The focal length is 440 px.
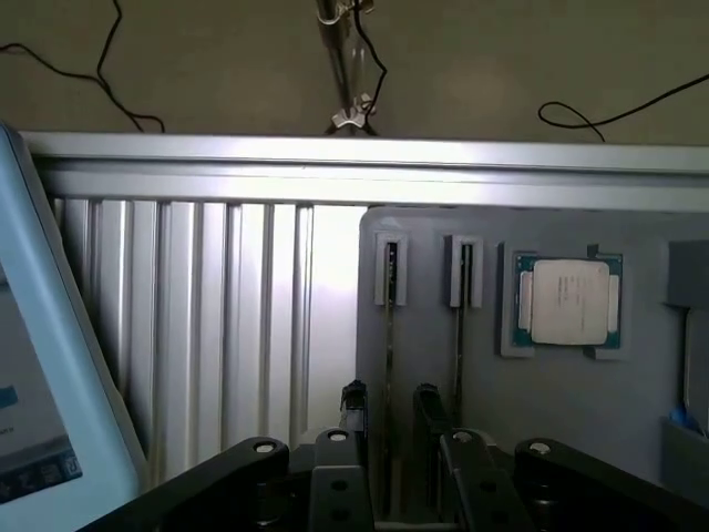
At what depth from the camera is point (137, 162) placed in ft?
0.800

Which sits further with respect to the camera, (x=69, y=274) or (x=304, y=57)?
(x=304, y=57)

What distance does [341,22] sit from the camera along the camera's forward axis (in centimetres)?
41.6

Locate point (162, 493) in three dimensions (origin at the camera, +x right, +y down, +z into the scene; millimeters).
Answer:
(-36, 42, 81)

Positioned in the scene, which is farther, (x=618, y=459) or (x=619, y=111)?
(x=619, y=111)

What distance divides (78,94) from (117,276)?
1165 millimetres

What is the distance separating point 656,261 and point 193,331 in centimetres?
25.1

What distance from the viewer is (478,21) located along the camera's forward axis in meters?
1.080

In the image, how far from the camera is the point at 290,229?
24.1 cm

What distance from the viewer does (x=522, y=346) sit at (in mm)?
217

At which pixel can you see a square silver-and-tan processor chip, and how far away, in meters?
[564,300], 0.213 meters

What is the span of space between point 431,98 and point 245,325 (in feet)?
3.256

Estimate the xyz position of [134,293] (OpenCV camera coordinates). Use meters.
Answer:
(-0.123, 0.012, 0.243)

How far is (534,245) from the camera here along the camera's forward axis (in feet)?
0.735

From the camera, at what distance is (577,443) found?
8.94 inches

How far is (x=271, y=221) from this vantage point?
0.793ft

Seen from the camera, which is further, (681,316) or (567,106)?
(567,106)

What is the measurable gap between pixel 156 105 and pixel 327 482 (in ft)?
4.085
